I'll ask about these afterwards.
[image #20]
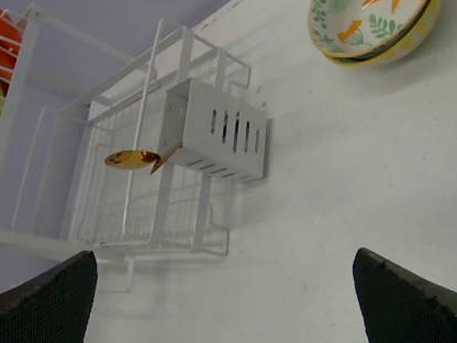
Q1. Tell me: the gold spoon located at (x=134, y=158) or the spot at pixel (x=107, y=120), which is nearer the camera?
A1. The gold spoon located at (x=134, y=158).

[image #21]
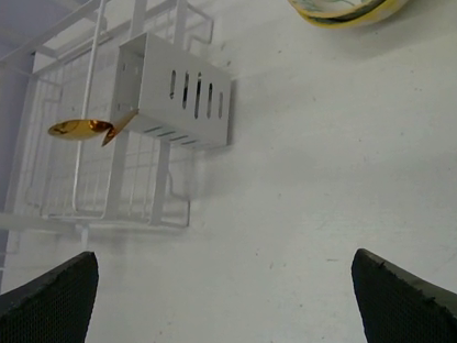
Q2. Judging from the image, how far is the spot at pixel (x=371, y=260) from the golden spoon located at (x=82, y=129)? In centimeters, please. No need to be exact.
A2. 28 centimetres.

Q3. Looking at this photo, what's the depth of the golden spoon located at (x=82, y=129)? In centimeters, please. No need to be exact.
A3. 35 centimetres.

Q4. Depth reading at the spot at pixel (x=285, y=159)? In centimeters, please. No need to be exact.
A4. 41 centimetres.

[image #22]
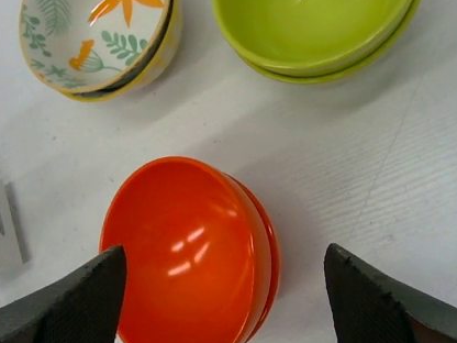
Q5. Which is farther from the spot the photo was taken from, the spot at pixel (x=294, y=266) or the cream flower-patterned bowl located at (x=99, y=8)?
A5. The cream flower-patterned bowl located at (x=99, y=8).

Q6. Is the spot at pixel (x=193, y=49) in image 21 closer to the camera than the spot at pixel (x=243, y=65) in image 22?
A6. No.

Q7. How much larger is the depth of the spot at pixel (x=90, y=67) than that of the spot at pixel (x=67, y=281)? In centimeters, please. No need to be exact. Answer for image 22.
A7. 21 centimetres.

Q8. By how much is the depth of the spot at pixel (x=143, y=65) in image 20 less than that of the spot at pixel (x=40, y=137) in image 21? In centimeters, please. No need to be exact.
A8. 16 centimetres.

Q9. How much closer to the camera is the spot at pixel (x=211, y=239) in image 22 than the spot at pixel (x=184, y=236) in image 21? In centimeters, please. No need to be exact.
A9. 21 centimetres.

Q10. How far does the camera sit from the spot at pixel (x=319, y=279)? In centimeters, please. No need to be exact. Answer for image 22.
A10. 27 centimetres.

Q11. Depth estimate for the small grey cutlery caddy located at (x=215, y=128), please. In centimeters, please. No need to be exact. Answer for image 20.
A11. 45 centimetres.

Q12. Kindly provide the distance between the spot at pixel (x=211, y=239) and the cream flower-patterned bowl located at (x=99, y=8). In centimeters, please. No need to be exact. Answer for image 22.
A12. 20 centimetres.

